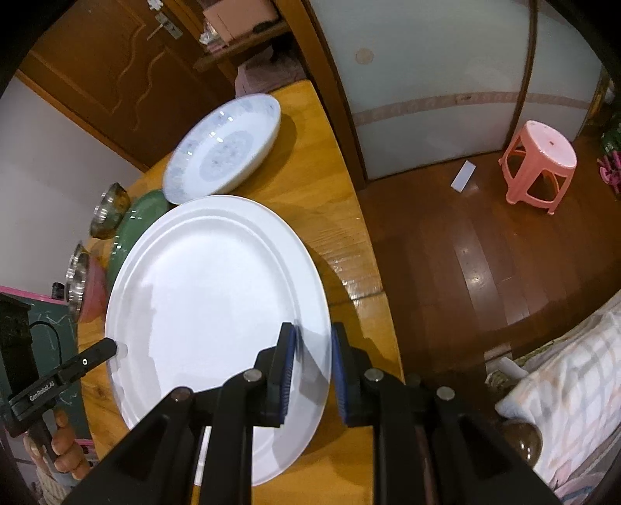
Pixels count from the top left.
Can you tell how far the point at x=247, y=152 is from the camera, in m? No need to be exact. 0.25 m
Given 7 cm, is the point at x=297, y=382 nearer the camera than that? no
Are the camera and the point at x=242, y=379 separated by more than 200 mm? no
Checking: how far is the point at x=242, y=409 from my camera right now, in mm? 60 mm
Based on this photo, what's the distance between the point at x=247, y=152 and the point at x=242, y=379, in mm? 250 mm
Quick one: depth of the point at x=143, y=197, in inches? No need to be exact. 12 in
